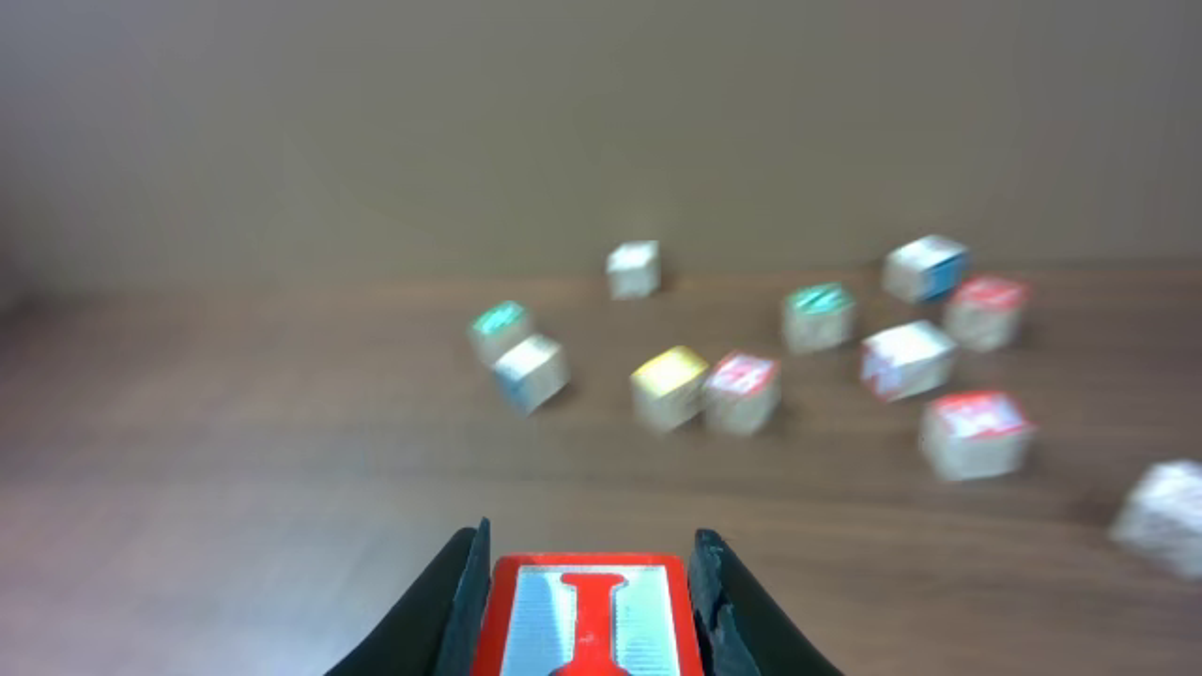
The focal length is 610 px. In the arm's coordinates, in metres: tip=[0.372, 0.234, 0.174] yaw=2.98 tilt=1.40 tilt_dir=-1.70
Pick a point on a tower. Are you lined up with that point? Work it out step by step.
Tower: pixel (586, 618)
Where the gripper would land, going straight down: (594, 560)
Error right in the picture ≈ 0.000 m
Error up in the picture ≈ -0.013 m
Picture right, in the arm's axes = (cos(yaw), sin(yaw)) = (cos(2.98), sin(2.98)) = (-0.987, 0.161)
Picture up, in the arm's axes = (-sin(yaw), cos(yaw)) = (-0.161, -0.987)
Move = error right × picture right + error up × picture up = 0.000 × (-0.987, 0.161) + (-0.013) × (-0.161, -0.987) = (0.002, 0.013) m
New position = tip + move = (0.372, 0.234) + (0.002, 0.013) = (0.374, 0.247) m
Distance to move = √(0.002² + 0.013²) = 0.013 m
Lined up (within 0.02 m)? 0.013 < 0.02, so yes
